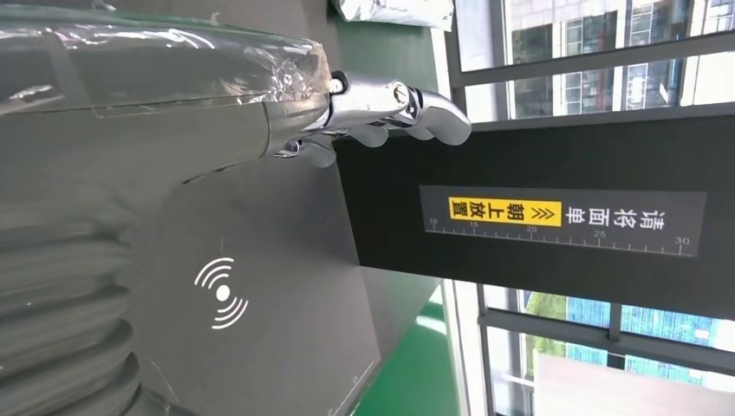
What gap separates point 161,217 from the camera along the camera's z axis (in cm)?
23.2

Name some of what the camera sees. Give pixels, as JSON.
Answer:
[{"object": "yellow label", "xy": [499, 211]}]
